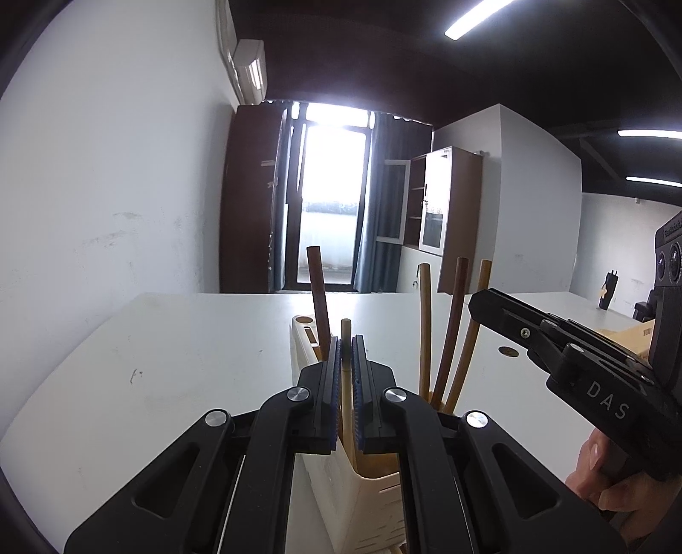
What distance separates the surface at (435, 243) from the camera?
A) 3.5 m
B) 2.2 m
B
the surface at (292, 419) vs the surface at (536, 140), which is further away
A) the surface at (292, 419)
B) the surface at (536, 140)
B
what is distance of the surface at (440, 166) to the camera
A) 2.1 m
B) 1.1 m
A
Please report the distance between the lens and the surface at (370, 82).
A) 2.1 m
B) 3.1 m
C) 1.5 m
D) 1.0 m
A
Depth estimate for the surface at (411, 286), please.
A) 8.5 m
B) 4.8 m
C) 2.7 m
C
